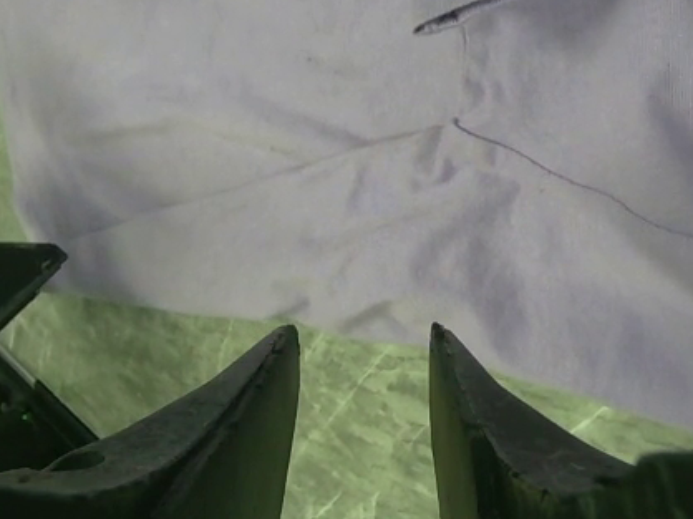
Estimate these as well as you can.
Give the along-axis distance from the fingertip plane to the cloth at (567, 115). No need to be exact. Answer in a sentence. Along where the gripper points, the separation between its tips and the cloth at (567, 115) is 3 in.
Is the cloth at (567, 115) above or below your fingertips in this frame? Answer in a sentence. In the frame, the cloth at (567, 115) is above the fingertips.
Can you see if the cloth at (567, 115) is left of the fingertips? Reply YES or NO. NO.
